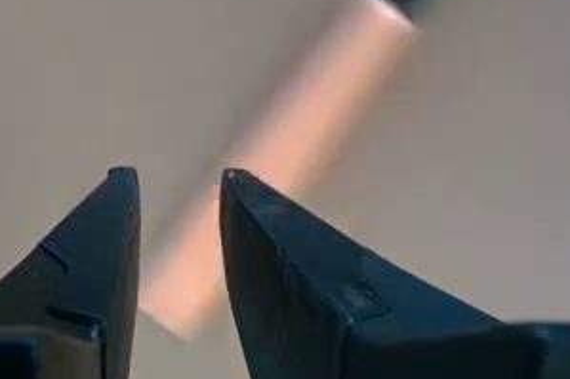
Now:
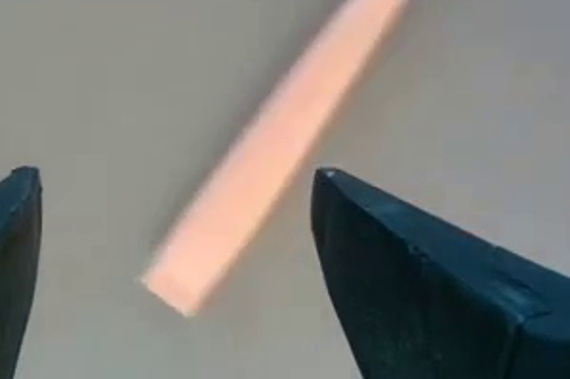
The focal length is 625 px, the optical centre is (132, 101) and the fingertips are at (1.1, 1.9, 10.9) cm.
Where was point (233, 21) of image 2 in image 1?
[226, 33]
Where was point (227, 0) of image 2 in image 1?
[220, 11]
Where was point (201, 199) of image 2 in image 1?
[192, 211]
